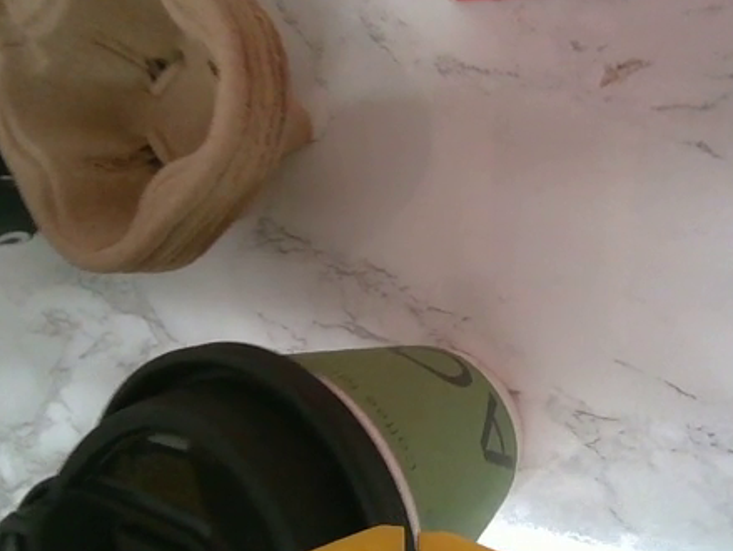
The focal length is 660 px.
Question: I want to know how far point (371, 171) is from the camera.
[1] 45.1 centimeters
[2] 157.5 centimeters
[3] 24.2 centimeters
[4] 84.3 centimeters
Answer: [3] 24.2 centimeters

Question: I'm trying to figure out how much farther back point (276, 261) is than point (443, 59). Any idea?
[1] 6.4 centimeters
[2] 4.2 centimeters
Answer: [2] 4.2 centimeters

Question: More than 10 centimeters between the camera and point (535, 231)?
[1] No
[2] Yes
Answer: [2] Yes

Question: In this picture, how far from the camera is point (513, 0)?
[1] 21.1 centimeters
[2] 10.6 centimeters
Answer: [1] 21.1 centimeters

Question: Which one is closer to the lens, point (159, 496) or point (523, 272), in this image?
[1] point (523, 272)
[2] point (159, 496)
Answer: [2] point (159, 496)

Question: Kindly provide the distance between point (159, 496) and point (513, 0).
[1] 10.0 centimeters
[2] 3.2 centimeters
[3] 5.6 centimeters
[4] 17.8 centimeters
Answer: [4] 17.8 centimeters

